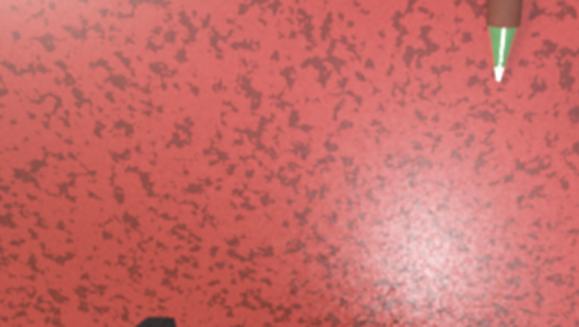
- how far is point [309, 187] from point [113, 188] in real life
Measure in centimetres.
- 7.4 cm
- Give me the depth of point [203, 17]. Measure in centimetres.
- 19.3 cm
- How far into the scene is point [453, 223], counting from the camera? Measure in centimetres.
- 21.5 cm
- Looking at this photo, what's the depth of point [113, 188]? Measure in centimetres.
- 23.4 cm
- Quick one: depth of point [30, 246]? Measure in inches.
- 10.1 in
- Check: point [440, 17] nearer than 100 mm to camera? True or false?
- False
